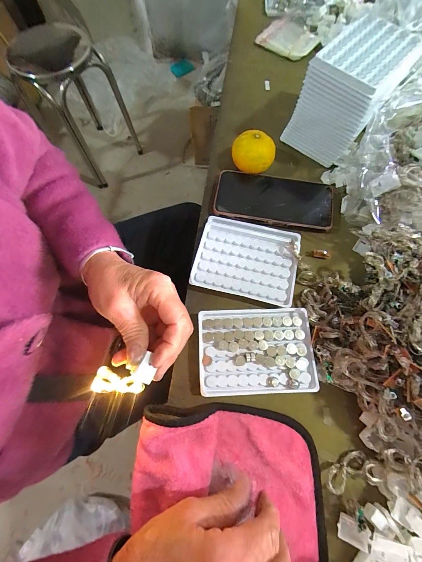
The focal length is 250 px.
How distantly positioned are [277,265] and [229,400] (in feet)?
0.583

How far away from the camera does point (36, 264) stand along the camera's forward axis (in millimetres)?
270

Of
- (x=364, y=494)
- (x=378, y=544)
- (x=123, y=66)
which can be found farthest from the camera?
(x=123, y=66)

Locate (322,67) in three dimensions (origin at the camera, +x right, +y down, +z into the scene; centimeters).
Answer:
(13.4, -25.6, 30.3)

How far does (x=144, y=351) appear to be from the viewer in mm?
240

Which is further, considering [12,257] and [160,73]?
[160,73]

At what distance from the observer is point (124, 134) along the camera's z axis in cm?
145.0

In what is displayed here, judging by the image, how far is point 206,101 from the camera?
3.509 feet

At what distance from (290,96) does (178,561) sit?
2.036ft

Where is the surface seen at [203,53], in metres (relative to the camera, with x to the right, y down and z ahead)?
(-0.047, -1.340, 1.489)

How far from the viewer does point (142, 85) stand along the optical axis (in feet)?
4.345

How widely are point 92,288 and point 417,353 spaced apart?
12.30 inches

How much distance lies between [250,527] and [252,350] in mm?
147

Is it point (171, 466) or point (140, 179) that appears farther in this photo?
point (140, 179)

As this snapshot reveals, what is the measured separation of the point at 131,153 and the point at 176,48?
2.669ft

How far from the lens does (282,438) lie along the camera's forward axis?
0.896ft

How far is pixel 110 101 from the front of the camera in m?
1.339

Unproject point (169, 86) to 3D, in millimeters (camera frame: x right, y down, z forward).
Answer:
(-229, -1086, 1407)

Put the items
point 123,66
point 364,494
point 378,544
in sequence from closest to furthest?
point 378,544 → point 364,494 → point 123,66

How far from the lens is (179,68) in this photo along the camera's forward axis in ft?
4.583

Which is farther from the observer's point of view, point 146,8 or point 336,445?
point 146,8

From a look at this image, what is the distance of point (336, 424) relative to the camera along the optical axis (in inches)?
11.15

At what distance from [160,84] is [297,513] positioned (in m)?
1.752
